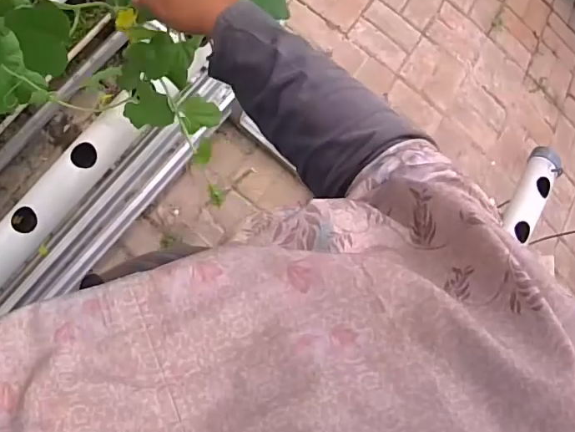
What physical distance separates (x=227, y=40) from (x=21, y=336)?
1.043 feet

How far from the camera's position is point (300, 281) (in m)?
0.27

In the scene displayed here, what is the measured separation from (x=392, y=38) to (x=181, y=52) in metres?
1.02

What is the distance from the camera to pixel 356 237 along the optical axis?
0.30 meters

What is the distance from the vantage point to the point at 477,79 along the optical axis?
161.6 centimetres

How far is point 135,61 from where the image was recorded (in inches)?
23.81

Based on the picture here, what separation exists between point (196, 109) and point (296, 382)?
57.0 centimetres

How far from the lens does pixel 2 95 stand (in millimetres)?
733

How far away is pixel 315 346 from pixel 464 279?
89 mm

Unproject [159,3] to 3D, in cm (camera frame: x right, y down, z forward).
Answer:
(-12.3, -21.5, 47.7)

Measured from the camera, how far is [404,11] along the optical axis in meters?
1.60

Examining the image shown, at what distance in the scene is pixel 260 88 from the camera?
443 millimetres

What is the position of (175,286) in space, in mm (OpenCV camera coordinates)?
(-58, 38, 267)

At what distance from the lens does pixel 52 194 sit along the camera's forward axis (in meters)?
0.77

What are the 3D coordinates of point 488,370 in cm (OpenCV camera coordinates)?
(9.3, 6.9, 21.1)

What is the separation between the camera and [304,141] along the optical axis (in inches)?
16.74
